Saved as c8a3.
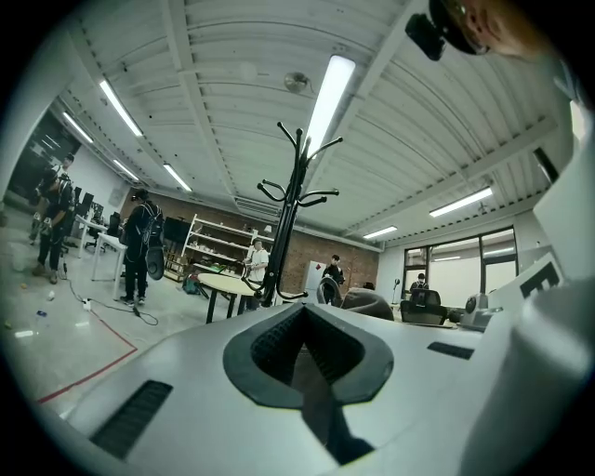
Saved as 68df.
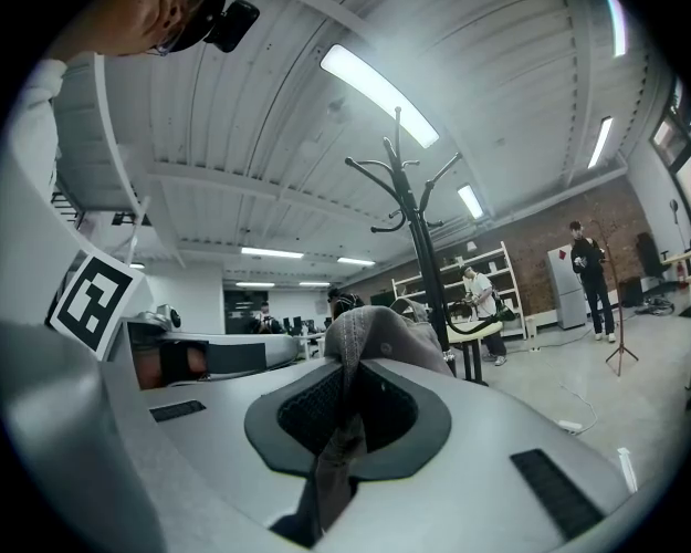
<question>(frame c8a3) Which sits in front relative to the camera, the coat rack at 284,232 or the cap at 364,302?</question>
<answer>cap</answer>
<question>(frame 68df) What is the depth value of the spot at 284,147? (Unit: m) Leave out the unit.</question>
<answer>1.48</answer>
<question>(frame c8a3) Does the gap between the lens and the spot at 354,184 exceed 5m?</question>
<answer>Nope</answer>
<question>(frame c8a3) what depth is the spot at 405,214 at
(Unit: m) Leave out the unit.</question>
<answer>2.79</answer>
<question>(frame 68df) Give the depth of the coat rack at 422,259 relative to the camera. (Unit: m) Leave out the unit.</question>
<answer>0.41</answer>
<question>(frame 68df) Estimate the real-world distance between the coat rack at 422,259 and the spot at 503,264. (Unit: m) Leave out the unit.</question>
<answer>3.62</answer>
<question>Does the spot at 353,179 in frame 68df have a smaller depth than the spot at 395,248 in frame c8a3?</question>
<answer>Yep</answer>
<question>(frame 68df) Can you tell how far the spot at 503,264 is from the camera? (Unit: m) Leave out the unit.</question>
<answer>2.53</answer>
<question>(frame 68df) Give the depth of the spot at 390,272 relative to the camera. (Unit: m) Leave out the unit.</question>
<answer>4.68</answer>
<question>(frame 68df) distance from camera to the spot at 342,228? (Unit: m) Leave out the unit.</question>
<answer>3.28</answer>
